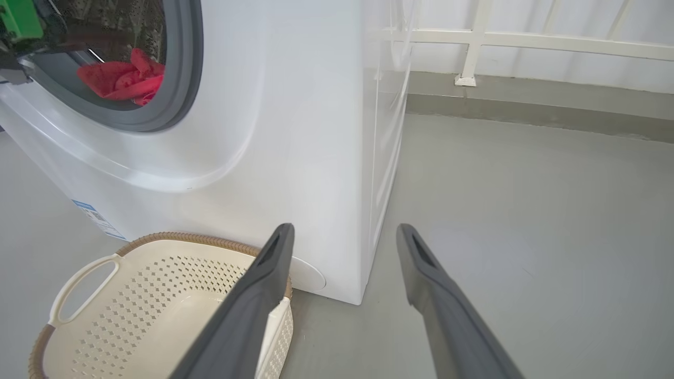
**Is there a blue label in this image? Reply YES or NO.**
YES

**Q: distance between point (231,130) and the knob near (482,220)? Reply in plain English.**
The camera can't see the knob from here.

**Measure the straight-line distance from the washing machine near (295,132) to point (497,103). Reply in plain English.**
approx 923 millimeters

